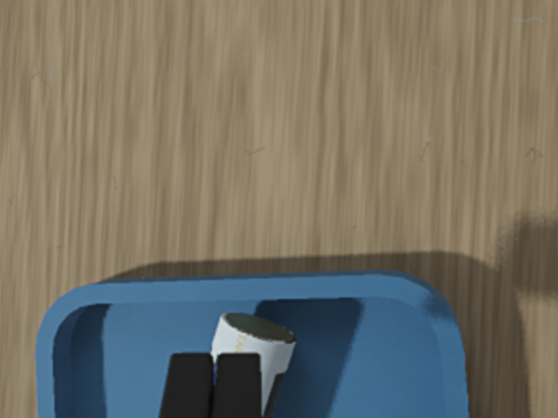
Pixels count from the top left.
<question>Depth of the surface at (109, 229) from the viewer, in millimetres? No need to be exact.</question>
<answer>Around 223 millimeters.</answer>
<question>Camera distance of the tray at pixel (327, 414), in millimetres? No need to be exact.</question>
<answer>Around 205 millimeters.</answer>
<question>Based on this photo, what's the distance between the surface at (210, 73) and the surface at (440, 59), in millimetres? No need to be exact.</question>
<answer>Around 67 millimeters.</answer>
<question>For this image, determine the depth of the surface at (440, 59). In millimetres, please. No need to be exact.</question>
<answer>Around 198 millimeters.</answer>
<question>Along the viewing direction, how far away is the surface at (148, 342), in millimetres? No need to be exact.</question>
<answer>Around 217 millimeters.</answer>
